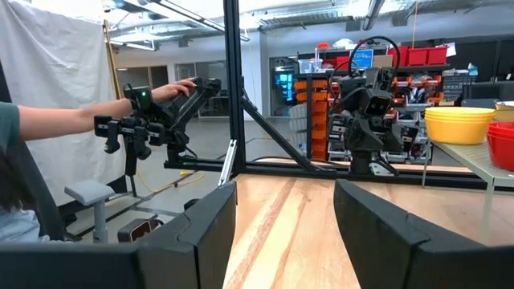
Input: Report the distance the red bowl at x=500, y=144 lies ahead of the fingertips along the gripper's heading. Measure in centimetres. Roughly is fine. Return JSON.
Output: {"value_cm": 24}
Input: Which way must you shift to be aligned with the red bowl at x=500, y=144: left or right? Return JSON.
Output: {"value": "right"}
